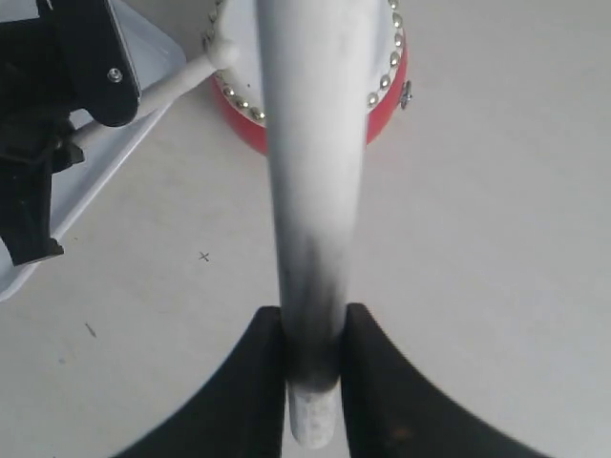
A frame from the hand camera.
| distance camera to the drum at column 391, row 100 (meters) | 0.31 |
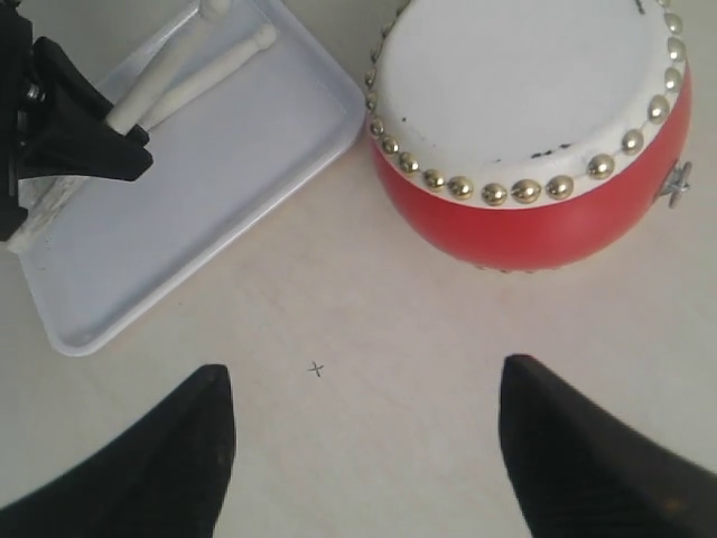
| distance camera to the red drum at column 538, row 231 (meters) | 0.22 |
